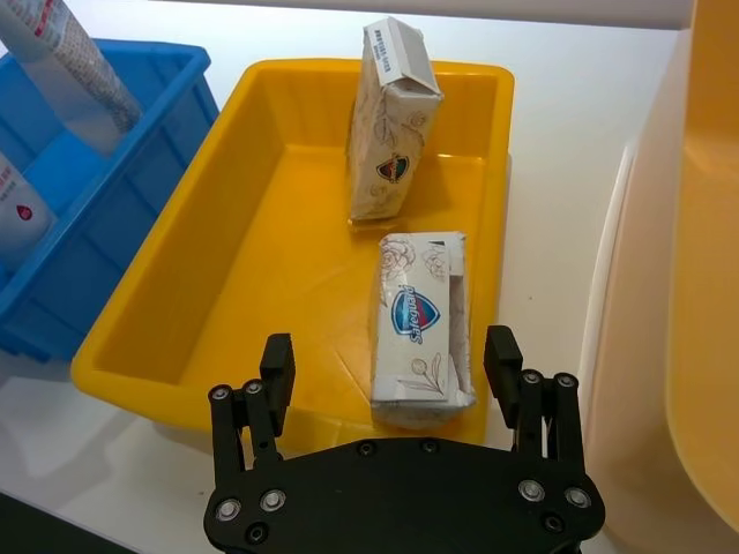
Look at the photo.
closer to camera: the spot at [185, 148] or the spot at [449, 416]? Reply in plain English.
=> The spot at [449, 416], it seems.
Is the spot at [590, 134] at a shallower depth than the spot at [425, 29]? Answer yes or no.
=> yes
Judging from the image, how far is the spot at [449, 416] from the spot at [17, 141]? (Unit: m) Reply in plain English.
=> The distance is about 0.416 m.
From where this photo was taken, how far away is the spot at [487, 319]? (Unit: m) Reply in plain English.
=> Estimated at 0.192 m.
